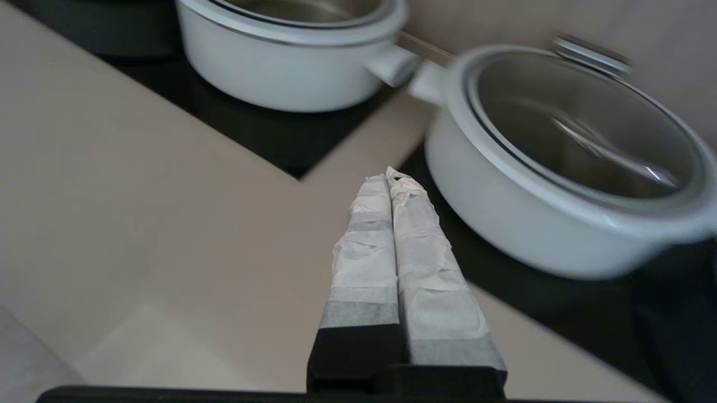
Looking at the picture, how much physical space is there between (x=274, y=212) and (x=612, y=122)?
1.522 feet

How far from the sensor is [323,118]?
0.51 metres

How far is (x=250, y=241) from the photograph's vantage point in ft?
1.21

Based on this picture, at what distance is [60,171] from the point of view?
0.38 meters

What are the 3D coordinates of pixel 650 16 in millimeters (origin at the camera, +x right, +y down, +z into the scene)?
(412, -264, 507)

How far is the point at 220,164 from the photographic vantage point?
0.42 m

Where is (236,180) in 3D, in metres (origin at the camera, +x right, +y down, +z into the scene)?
(-0.143, -0.025, 0.413)

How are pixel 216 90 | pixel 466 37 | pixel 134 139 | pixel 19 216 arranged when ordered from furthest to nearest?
pixel 466 37, pixel 216 90, pixel 134 139, pixel 19 216

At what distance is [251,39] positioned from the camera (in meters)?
0.42

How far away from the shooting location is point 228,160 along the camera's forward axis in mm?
429

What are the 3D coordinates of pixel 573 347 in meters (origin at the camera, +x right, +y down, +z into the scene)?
(0.210, 0.144, 0.351)

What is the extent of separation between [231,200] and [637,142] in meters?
0.51

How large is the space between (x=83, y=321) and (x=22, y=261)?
0.09 meters

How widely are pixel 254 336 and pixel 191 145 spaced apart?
24.9cm

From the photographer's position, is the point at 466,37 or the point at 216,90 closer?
the point at 216,90

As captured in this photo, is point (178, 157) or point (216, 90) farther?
point (216, 90)

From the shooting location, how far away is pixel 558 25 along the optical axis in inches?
22.25

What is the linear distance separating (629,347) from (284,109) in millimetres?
484

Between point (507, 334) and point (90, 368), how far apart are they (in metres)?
0.36

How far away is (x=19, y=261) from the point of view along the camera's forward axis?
1.038ft

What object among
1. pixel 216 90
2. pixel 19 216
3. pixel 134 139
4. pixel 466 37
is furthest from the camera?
pixel 466 37

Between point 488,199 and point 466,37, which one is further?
point 466,37

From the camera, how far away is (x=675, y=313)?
1.295 feet
